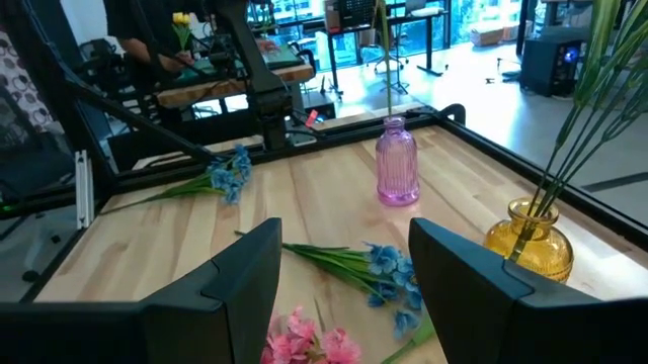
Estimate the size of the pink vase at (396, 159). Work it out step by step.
Actual size: about 13.2 cm
Edge pixels: (395, 116), (398, 205)
Size in the image = sqrt((398 - 395)^2 + (205 - 116)^2) = 89 px
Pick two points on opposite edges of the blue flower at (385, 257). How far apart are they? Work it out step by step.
Actual size: about 3.2 cm
Edge pixels: (370, 259), (400, 256)
Size in the image = sqrt((400 - 370)^2 + (259 - 256)^2) = 30 px
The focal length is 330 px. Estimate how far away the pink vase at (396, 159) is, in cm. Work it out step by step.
Depth = focal length * actual size / size in the image = 330 * 13.2 / 89 = 48.9 cm
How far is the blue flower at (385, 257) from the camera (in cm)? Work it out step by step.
Depth = focal length * actual size / size in the image = 330 * 3.2 / 30 = 35.2 cm
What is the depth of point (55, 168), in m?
2.026
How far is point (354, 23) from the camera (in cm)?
373.6
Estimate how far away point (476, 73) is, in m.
3.854
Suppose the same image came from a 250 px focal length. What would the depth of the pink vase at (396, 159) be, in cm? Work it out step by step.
Depth = focal length * actual size / size in the image = 250 * 13.2 / 89 = 37.1 cm
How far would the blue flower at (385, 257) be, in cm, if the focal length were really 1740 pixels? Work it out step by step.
Depth = focal length * actual size / size in the image = 1740 * 3.2 / 30 = 185.6 cm
